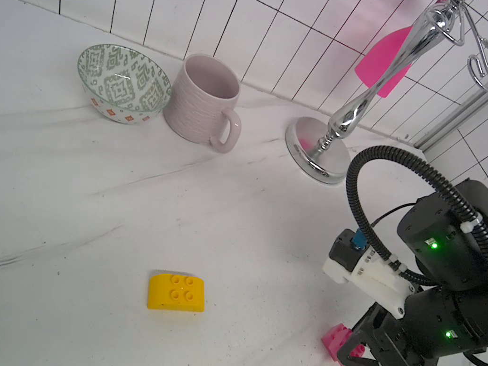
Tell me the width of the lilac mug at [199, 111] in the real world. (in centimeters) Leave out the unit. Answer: 9.0
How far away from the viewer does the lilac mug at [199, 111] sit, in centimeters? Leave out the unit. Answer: 44.4
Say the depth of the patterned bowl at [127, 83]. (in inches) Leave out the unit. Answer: 17.5
